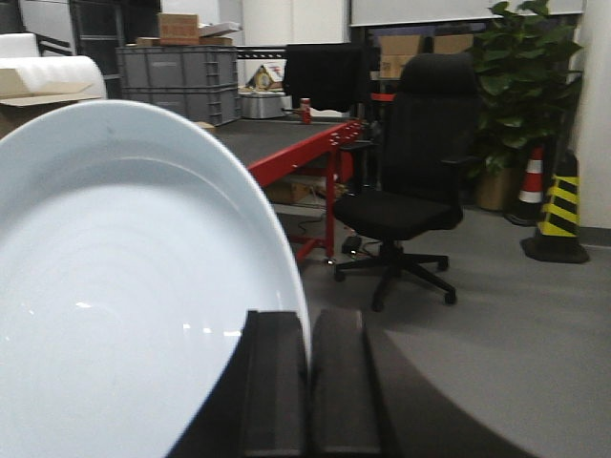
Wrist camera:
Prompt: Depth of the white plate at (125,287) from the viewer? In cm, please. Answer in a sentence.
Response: It's 17 centimeters away.

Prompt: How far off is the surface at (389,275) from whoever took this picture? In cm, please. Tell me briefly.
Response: 225 centimeters, roughly.

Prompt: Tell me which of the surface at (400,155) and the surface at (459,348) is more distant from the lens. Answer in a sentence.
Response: That's the surface at (400,155).

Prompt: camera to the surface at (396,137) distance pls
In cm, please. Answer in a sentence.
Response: The camera is 233 centimeters from the surface at (396,137).

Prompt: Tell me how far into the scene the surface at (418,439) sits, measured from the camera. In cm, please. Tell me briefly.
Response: Estimated at 7 centimeters.

